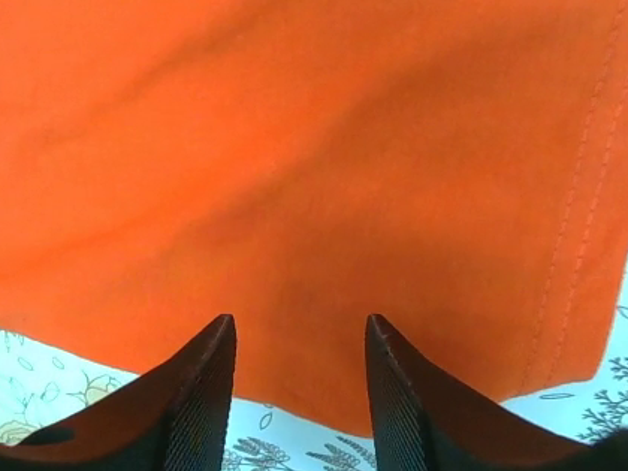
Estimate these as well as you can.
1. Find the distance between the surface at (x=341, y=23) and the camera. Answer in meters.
I'd say 0.154 m.
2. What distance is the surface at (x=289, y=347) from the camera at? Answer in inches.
7.3 in or so.
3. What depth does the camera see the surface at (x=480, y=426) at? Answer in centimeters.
7.8 cm, roughly.
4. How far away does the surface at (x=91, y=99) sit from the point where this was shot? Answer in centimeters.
17.8 cm or so.
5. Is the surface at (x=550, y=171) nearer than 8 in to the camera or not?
Yes
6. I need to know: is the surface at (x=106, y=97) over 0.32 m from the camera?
No
